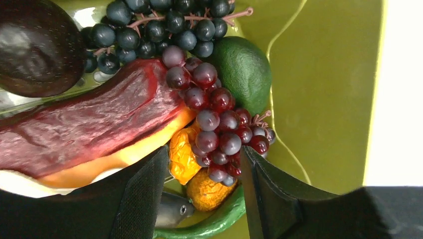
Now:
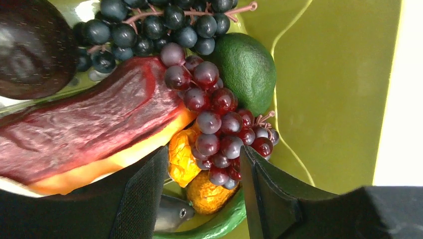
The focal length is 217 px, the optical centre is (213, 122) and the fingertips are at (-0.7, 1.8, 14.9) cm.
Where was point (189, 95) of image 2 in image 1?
[189, 94]
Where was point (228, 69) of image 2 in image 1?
[226, 71]
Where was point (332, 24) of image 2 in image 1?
[323, 28]
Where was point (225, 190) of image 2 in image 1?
[224, 188]
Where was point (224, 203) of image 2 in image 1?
[223, 200]
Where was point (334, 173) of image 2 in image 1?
[328, 170]
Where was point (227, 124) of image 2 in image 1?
[225, 121]
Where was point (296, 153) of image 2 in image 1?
[292, 152]
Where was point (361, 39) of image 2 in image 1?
[350, 43]
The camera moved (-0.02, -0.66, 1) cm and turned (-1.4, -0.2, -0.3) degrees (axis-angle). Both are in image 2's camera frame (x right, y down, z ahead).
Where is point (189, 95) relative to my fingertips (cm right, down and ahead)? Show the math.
Match in image 1: (189, 94)
Lens distortion: small
Without the rotation = (189, 94) rotated by (1.4, 0.2, 0.3) degrees = (190, 88)
Disparity in y = 88 - 95 = -7 px, too small to triangulate
Estimated depth ~ 17.2 cm
Right of the camera = (x - centre x) * depth / focal length = (189 - 213) * 17.2 / 217 = -1.9 cm
Down from the camera = (y - centre y) * depth / focal length = (95 - 122) * 17.2 / 217 = -2.1 cm
Offset = (right, down, depth) - fingertips = (-1.9, -2.1, 17.2) - (-0.7, 1.8, 14.9) = (-1.2, -3.9, 2.3) cm
Between the fingers? no
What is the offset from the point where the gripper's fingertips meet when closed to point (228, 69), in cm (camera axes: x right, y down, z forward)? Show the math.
Match in image 1: (226, 71)
Lens distortion: small
Without the rotation = (226, 71) rotated by (1.4, 0.2, 0.3) degrees = (227, 65)
Disparity in y = 65 - 69 = -4 px, too small to triangulate
Estimated depth ~ 19.3 cm
Right of the camera = (x - centre x) * depth / focal length = (228 - 213) * 19.3 / 217 = 1.3 cm
Down from the camera = (y - centre y) * depth / focal length = (69 - 122) * 19.3 / 217 = -4.7 cm
Offset = (right, down, depth) - fingertips = (1.3, -4.7, 19.3) - (-0.7, 1.8, 14.9) = (2.0, -6.5, 4.4) cm
Between the fingers? no
